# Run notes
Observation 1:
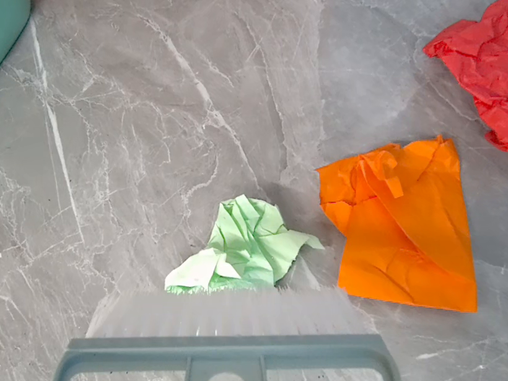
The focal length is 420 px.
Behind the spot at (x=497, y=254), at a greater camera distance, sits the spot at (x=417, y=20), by 77 mm.
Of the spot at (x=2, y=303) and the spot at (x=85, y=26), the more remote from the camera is the spot at (x=85, y=26).
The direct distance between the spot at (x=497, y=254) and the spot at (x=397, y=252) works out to 60 mm.
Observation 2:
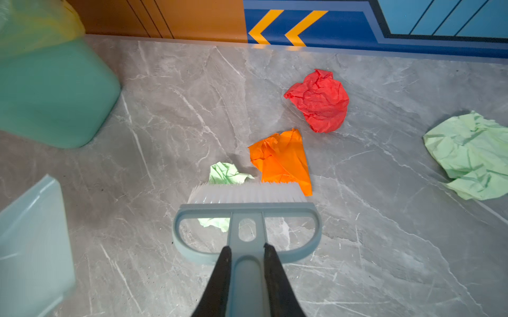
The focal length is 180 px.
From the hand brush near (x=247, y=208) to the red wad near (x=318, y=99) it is 264 mm.
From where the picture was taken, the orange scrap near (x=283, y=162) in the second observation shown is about 288 mm away.
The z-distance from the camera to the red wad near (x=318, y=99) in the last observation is 312 mm.
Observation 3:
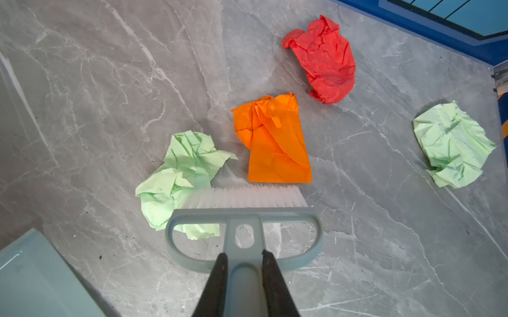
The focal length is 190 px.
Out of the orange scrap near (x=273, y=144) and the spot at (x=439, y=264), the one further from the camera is the spot at (x=439, y=264).
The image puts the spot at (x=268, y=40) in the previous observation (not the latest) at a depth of 415 mm.
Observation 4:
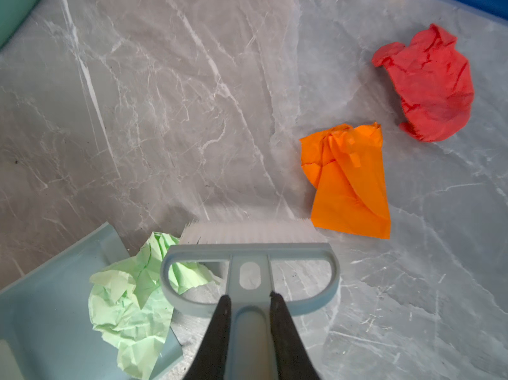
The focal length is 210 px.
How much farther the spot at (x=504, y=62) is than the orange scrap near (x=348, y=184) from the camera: 40 mm.
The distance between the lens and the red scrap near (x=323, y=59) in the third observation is 254 mm.
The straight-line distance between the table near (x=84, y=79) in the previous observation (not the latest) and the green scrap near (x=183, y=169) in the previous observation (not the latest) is 148 mm.
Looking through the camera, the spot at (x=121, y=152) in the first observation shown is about 332 mm away.
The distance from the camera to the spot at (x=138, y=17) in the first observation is 388 mm.
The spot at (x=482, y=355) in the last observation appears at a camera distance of 207 mm.
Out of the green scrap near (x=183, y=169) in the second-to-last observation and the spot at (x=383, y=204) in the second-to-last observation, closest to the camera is the green scrap near (x=183, y=169) in the second-to-last observation.
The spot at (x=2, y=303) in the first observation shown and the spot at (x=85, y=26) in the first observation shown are 246 mm apart.
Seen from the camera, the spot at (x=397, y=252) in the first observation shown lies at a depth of 264 mm.
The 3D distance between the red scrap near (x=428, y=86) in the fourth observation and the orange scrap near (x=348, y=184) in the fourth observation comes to 128 mm.
